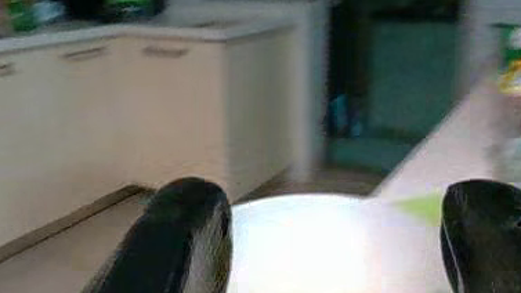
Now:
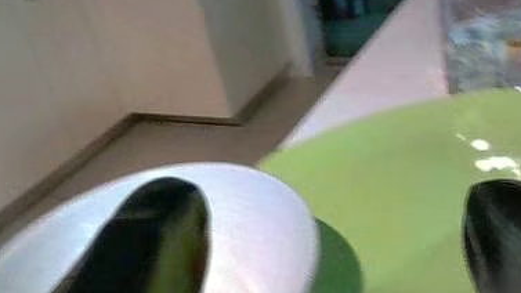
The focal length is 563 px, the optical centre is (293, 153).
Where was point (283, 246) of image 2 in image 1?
[410, 259]
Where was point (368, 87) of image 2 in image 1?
[425, 179]
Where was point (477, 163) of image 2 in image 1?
out of view
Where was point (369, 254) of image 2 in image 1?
hidden
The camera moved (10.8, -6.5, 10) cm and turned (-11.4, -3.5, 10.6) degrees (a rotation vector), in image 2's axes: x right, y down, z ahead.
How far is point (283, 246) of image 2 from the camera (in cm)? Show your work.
Match in image 1: (410, 259)
Lens distortion: small
With the camera's turn undone = (410, 259) rotated by (11.4, 3.5, -10.6) degrees = (452, 121)
Shift in x = 452 − 283 = 169 px
Pixels from centre = 452 − 293 = 159 px
Depth = (focal length × move right − pixels from centre × move ahead) / shift = (563 × 10.8 − 159 × 10) / 169 = (6080.4 − 1590) / 169 = 4490.4 / 169 = 26.6 cm
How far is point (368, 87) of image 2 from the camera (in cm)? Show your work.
Match in image 1: (425, 179)
Lens distortion: small
With the camera's turn undone = (425, 179) rotated by (11.4, 3.5, -10.6) degrees = (456, 37)
Shift in x = 456 − 368 = 88 px
Pixels from centre = 456 − 293 = 163 px
Depth = (focal length × move right − pixels from centre × move ahead) / shift = (563 × 10.8 − 163 × 10) / 88 = (6080.4 − 1630) / 88 = 4450.4 / 88 = 50.6 cm
